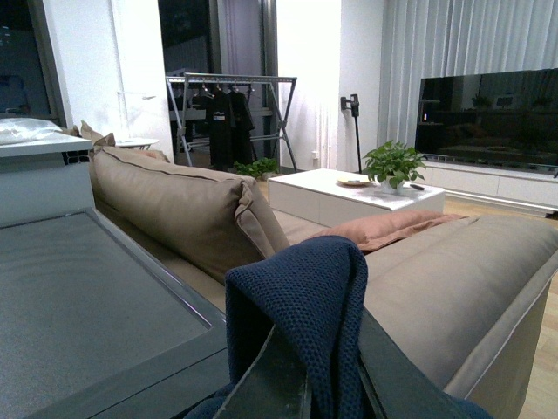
[request] I'm wondering how far pixel 104,218 is from the soft dark navy-blue fabric clothes at 300,297.
a: 58 cm
b: 35 cm
[reply] a: 58 cm
[request] How far back from the lens is pixel 506,299?
a: 68 cm
b: 98 cm
[reply] a: 68 cm
[request] The soft dark navy-blue fabric clothes at 300,297 or pixel 37,325, which one's closer?
a: the soft dark navy-blue fabric clothes at 300,297
b: pixel 37,325
[reply] a: the soft dark navy-blue fabric clothes at 300,297
[request] What's the depth to pixel 309,247?
a: 8 cm
b: 5 cm
[reply] a: 8 cm
